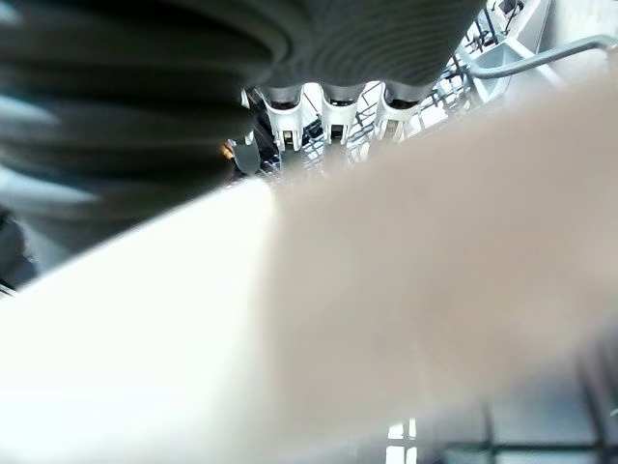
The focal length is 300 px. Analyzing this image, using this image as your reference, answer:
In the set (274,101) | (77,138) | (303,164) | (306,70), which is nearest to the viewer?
(77,138)

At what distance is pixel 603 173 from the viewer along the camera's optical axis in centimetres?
5.7

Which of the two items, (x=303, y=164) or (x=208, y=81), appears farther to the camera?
(x=303, y=164)

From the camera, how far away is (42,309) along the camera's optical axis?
56 mm

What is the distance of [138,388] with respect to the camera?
5.9cm

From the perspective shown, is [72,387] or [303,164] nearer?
[72,387]

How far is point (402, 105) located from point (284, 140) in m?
0.06

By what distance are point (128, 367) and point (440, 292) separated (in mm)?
62

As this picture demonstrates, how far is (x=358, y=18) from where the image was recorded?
62 mm

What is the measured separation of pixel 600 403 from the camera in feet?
0.25

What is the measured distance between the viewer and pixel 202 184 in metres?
0.06

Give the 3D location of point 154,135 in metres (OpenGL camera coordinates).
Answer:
(-0.023, 0.019, -0.051)

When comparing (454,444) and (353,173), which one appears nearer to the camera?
(353,173)

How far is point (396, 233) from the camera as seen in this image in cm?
6.0

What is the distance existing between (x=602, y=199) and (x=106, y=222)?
93 millimetres

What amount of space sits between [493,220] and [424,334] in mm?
26

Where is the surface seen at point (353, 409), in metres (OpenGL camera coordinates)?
(0.012, -0.032, -0.061)

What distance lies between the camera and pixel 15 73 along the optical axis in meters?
0.04

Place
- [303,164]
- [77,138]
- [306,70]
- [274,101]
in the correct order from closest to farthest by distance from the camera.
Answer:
[77,138] → [306,70] → [274,101] → [303,164]

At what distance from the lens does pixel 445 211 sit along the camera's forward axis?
0.06m

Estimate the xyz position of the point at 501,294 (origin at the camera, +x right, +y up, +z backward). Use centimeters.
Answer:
(4.1, -0.9, -6.0)

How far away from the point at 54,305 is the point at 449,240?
2.95 inches
